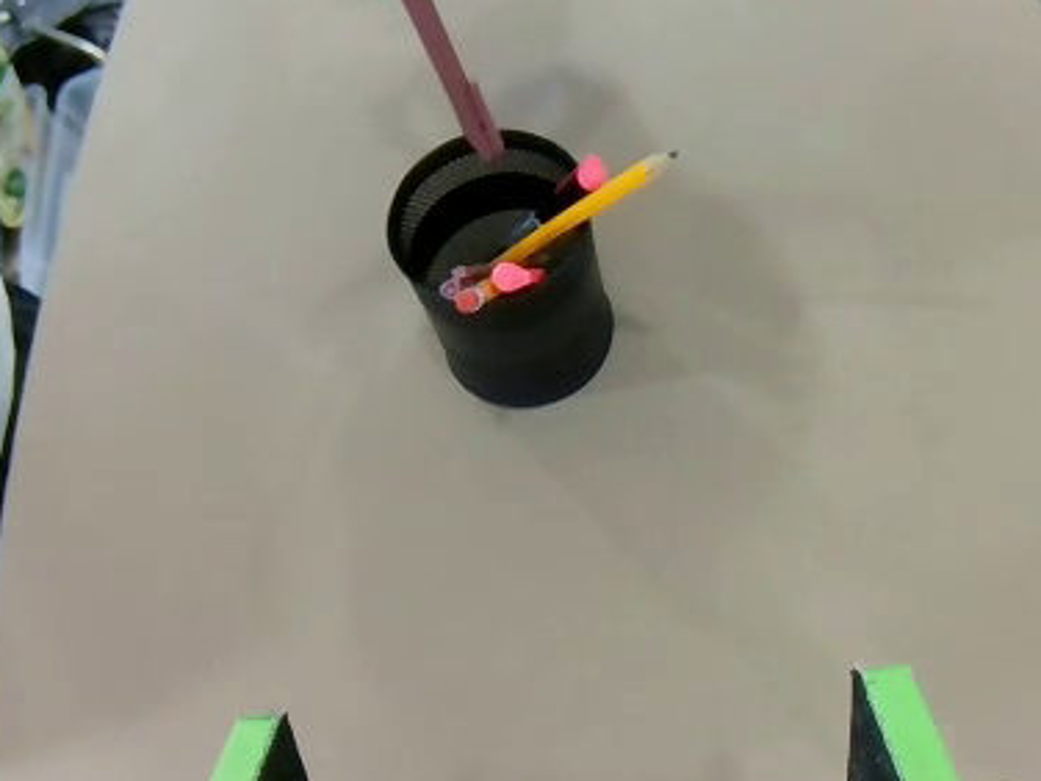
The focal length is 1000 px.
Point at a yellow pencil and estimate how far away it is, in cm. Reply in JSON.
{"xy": [602, 195], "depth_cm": 35.8}
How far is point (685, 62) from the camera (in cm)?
52.8
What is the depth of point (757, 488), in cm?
43.5
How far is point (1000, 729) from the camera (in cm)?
38.1
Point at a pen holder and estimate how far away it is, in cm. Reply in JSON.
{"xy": [530, 347], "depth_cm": 41.5}
